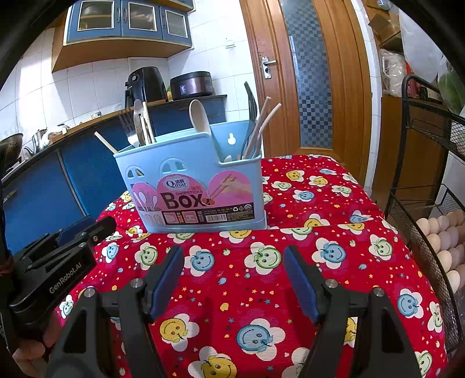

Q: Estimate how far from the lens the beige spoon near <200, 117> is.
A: 208 millimetres
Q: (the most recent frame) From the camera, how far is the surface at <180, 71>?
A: 1249 millimetres
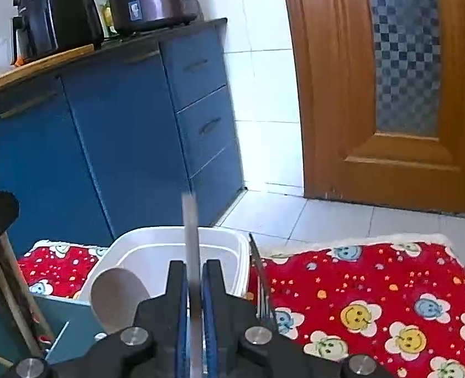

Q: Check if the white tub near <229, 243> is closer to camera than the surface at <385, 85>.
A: yes
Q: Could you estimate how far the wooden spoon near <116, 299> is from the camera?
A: 144 millimetres
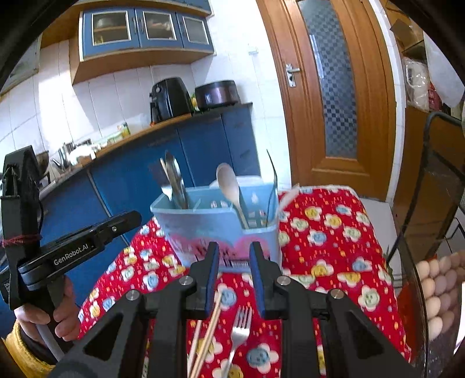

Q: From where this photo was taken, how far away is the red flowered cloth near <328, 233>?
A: 316 millimetres
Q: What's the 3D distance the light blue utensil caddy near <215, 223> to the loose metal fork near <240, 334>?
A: 158 millimetres
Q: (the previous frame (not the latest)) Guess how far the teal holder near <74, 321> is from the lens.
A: 180 millimetres
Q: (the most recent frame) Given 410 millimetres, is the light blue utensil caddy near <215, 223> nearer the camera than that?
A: yes
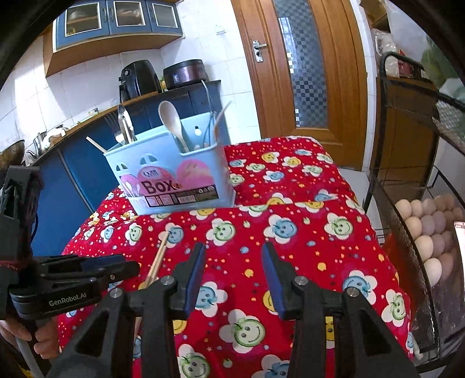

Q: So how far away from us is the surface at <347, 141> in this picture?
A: 1103 millimetres
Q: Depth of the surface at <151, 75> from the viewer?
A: 834 millimetres
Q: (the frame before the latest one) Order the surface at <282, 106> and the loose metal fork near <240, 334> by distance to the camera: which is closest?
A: the loose metal fork near <240, 334>
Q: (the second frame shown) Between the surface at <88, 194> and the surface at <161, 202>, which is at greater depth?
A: the surface at <161, 202>
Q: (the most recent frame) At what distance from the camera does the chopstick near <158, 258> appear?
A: 208 millimetres
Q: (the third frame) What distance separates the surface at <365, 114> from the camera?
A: 859 millimetres
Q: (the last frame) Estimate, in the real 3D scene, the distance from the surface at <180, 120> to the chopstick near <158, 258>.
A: 204 millimetres
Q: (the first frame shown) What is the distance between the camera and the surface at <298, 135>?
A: 1216 millimetres
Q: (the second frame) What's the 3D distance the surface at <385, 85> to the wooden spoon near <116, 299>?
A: 1201 millimetres
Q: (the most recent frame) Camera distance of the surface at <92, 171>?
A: 542 millimetres
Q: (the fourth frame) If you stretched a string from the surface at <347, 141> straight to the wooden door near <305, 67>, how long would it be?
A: 634 millimetres
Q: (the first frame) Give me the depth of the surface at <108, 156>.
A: 554 millimetres
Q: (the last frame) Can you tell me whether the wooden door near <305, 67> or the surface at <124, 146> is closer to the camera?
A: the surface at <124, 146>
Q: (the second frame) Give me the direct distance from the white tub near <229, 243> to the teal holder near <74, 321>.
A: 158 millimetres
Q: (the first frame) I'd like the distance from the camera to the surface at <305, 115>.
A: 1115 millimetres
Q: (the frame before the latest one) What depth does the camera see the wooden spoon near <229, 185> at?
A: 258 millimetres
